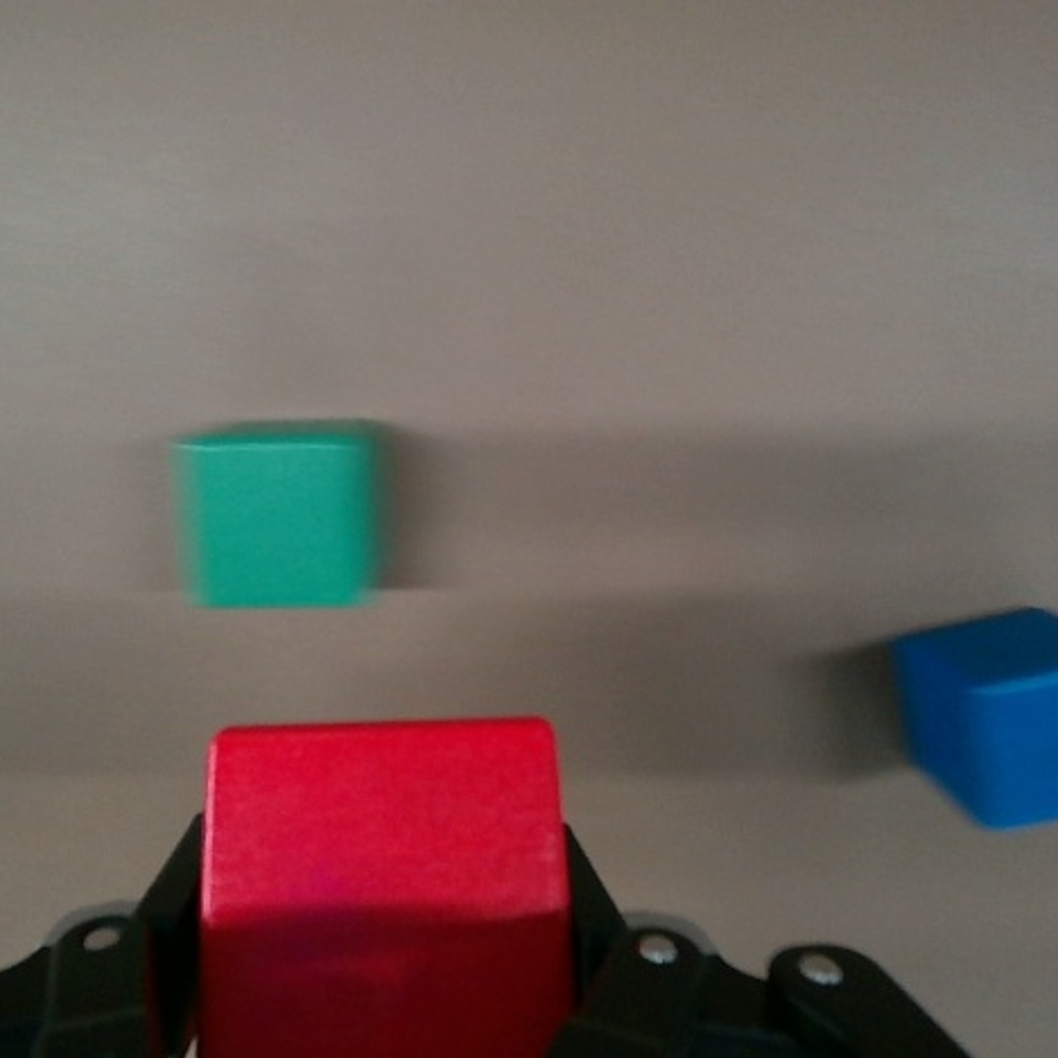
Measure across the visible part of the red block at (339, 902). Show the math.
Physical size ≈ 5.1 cm
Edges: (200, 902), (570, 902)
Apparent size = 570 − 200 = 370 px
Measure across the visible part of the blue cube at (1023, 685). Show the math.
Physical size ≈ 6.8 cm
Edges: (1011, 611), (1048, 822)
Apparent size = √((1048 − 1011)² + (822 − 611)²) = 214 px
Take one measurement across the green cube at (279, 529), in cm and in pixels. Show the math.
Physical size ≈ 4.7 cm
Edges: (277, 432), (281, 606)
Apparent size = √((281 − 277)² + (606 − 432)²) = 174 px
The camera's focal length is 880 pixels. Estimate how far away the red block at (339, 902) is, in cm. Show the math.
Distance = focal length × physical size / apparent size = 880 × 5.1 / 370 = 12.1 cm
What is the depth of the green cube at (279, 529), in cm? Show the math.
Distance = focal length × physical size / apparent size = 880 × 4.7 / 174 = 23.8 cm
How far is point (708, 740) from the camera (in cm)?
30.4
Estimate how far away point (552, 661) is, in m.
0.30
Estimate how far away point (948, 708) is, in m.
0.27
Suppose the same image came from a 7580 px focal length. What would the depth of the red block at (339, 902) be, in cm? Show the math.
Distance = focal length × physical size / apparent size = 7580 × 5.1 / 370 = 104.5 cm
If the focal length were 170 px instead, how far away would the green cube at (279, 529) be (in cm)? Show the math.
Distance = focal length × physical size / apparent size = 170 × 4.7 / 174 = 4.6 cm
